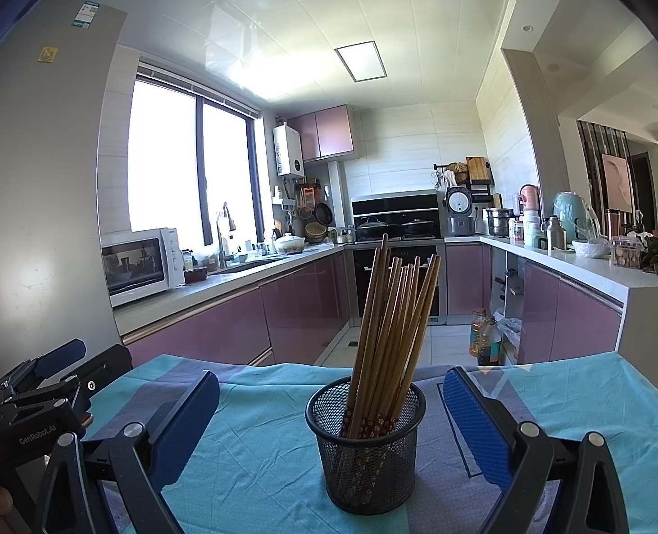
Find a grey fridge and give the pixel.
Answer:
(35, 187)

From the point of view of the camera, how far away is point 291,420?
28.7cm

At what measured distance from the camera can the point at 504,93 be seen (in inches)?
58.10

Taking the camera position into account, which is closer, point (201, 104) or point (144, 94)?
point (144, 94)

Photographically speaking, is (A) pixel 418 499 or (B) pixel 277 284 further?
(B) pixel 277 284

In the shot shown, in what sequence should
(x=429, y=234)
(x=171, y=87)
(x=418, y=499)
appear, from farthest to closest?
1. (x=429, y=234)
2. (x=171, y=87)
3. (x=418, y=499)

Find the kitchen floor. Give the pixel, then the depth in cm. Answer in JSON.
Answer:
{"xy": [445, 345], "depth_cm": 196.2}

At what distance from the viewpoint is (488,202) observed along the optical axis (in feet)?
7.912

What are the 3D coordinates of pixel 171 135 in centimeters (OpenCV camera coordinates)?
(-104.6, -91.7, 148.6)

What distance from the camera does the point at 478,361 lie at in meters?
1.593

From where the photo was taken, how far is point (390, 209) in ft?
8.977

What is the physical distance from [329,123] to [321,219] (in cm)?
106.3

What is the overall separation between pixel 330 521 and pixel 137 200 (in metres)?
1.656

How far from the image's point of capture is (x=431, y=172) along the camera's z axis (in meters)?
2.652

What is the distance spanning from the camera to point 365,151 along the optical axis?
284.6cm

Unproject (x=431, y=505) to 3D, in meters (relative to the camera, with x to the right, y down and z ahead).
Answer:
(0.083, 0.187, 0.146)

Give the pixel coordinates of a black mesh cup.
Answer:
(366, 453)

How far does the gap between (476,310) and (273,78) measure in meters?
2.655

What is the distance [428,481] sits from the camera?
0.573 feet

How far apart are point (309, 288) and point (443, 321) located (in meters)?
1.329
